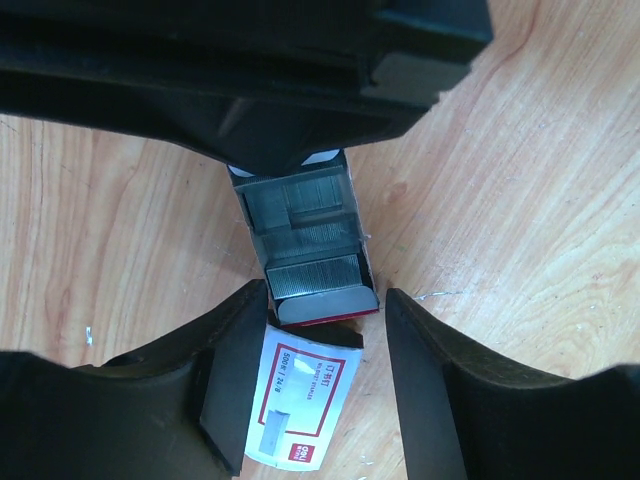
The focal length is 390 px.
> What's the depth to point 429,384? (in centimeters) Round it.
About 8 cm
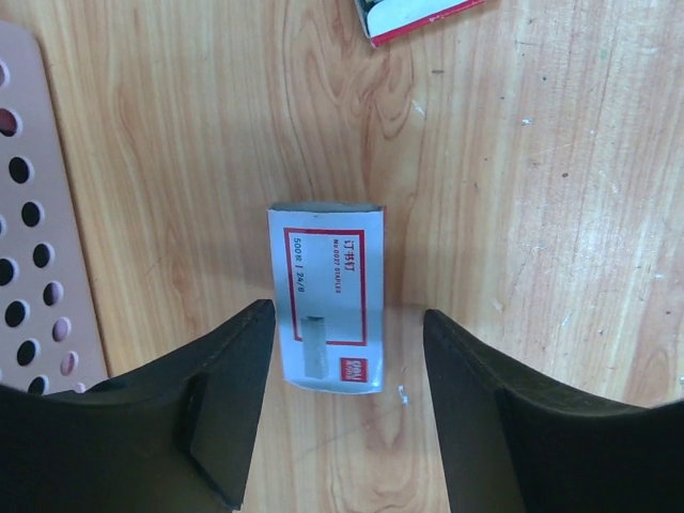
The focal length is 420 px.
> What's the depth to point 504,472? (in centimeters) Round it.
About 7 cm
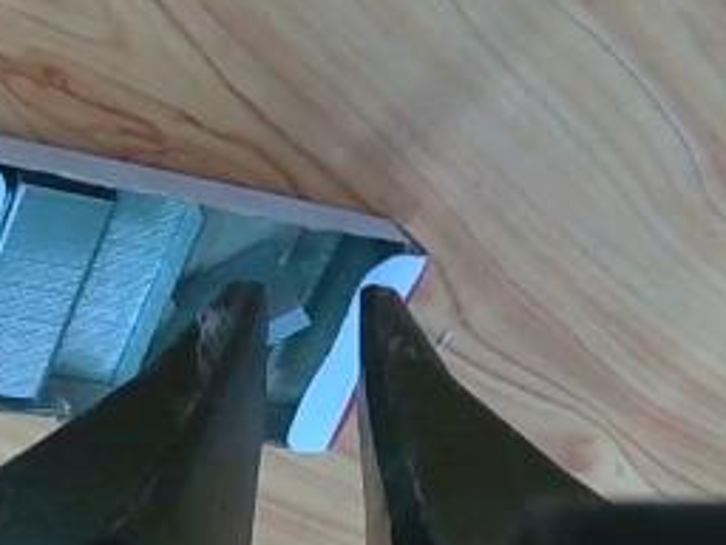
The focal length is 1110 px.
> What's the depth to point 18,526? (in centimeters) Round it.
About 7 cm
